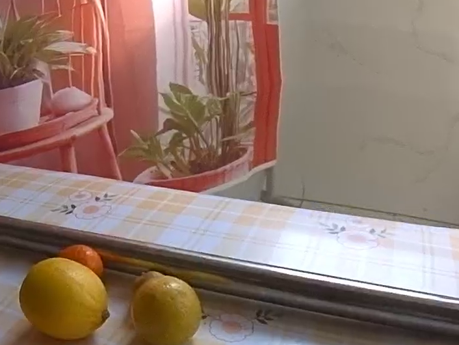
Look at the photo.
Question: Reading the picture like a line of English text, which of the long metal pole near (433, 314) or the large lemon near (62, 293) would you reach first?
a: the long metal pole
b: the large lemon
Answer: b

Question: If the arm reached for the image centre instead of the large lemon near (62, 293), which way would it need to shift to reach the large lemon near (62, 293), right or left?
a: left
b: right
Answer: a

